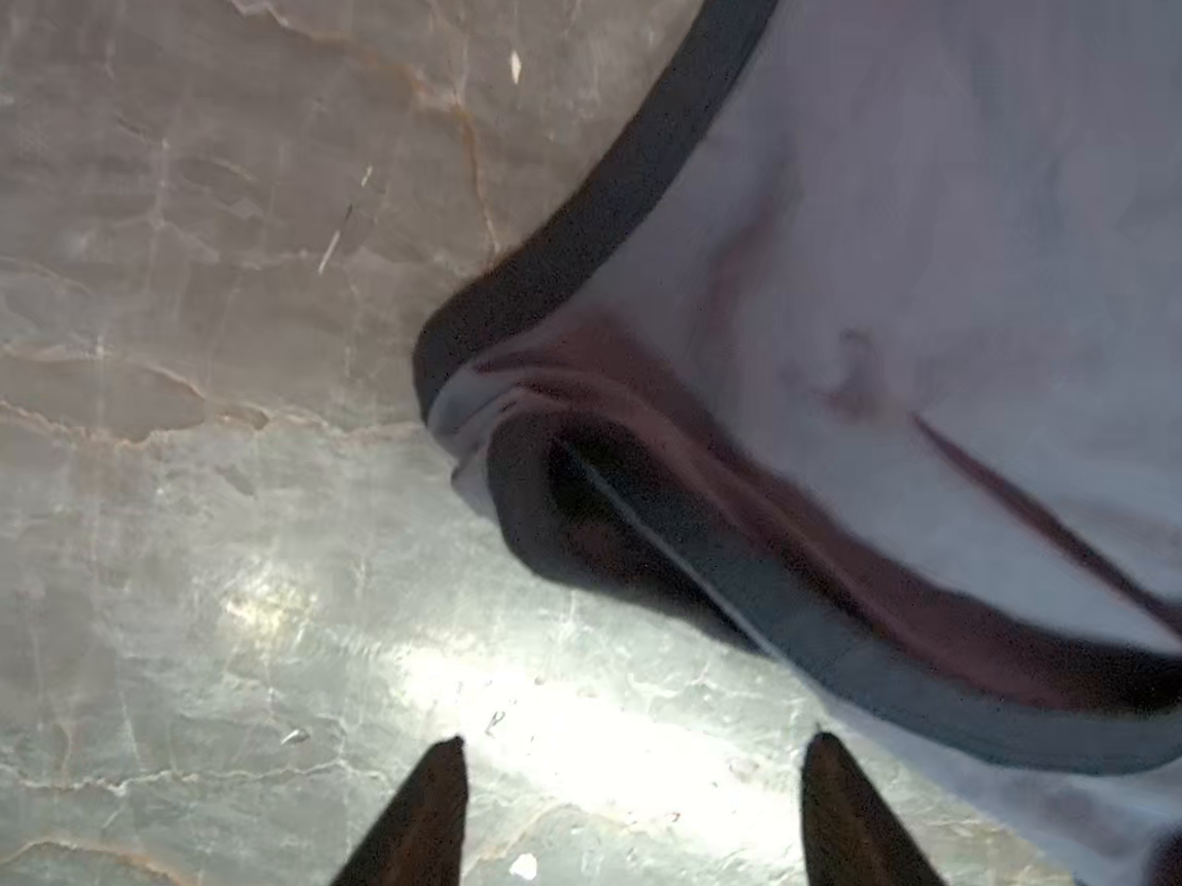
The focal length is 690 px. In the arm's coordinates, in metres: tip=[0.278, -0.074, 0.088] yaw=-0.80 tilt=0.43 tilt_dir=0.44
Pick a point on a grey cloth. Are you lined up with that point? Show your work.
Grey cloth: pixel (961, 271)
Spot straight below the gripper: (598, 604)
Offset right in the image ≈ 0.092 m
Offset up in the image ≈ 0.069 m
Image right, in the arm's axes = (cos(yaw), sin(yaw)) = (cos(-0.80), sin(-0.80)) = (0.697, -0.717)
Image up, in the arm's axes = (-sin(yaw), cos(yaw)) = (0.717, 0.697)
Move = offset right × image right + offset up × image up = 0.092 × (0.697, -0.717) + 0.069 × (0.717, 0.697) = (0.114, -0.018) m
New position = tip + move = (0.278, -0.074) + (0.114, -0.018) = (0.392, -0.092) m
Distance to move = √(0.114² + (-0.018)²) = 0.115 m
Lined up (within 0.02 m)? 0.115 ≥ 0.02, so no
